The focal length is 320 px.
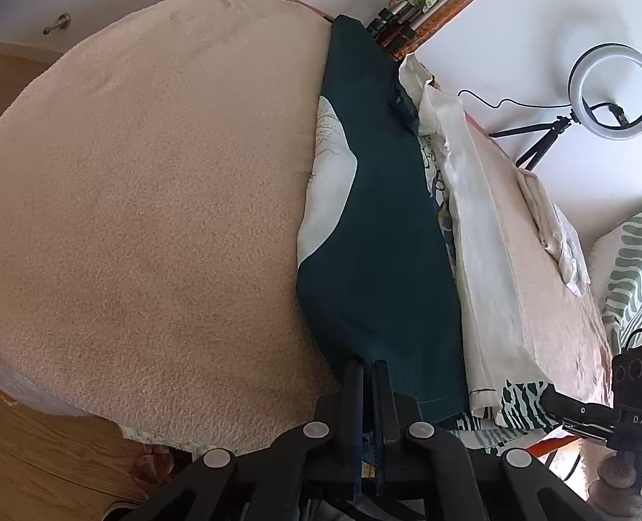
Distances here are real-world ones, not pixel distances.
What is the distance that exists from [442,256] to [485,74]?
0.537m

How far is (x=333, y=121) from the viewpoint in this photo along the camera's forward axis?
24.5 centimetres

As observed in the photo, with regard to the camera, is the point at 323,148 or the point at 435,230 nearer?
the point at 323,148

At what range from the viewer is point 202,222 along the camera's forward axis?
152mm

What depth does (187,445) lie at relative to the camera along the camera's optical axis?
4.00 inches

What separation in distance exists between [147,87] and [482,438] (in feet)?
1.094

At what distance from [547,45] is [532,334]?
0.593 metres

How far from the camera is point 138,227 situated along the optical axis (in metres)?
0.132

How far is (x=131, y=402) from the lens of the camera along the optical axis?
0.099m

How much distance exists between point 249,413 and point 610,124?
905 mm

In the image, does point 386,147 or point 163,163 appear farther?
point 386,147

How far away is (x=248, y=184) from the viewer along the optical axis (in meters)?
0.178

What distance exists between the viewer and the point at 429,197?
0.273 metres

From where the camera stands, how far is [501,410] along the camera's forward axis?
178 millimetres

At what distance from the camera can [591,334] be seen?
46.1cm

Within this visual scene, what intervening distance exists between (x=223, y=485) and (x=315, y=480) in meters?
0.022

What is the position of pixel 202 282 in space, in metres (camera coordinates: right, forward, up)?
(-0.055, 0.139, -0.009)

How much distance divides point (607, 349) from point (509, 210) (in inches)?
19.20

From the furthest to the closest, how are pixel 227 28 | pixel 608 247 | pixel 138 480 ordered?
pixel 608 247 → pixel 227 28 → pixel 138 480

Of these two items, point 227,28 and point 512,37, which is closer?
point 227,28

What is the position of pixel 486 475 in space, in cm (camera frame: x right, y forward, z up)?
(4.0, 5.6, -5.3)

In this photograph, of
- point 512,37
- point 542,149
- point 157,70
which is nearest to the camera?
point 157,70

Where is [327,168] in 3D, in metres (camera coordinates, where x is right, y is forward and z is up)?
(0.004, 0.213, 0.064)
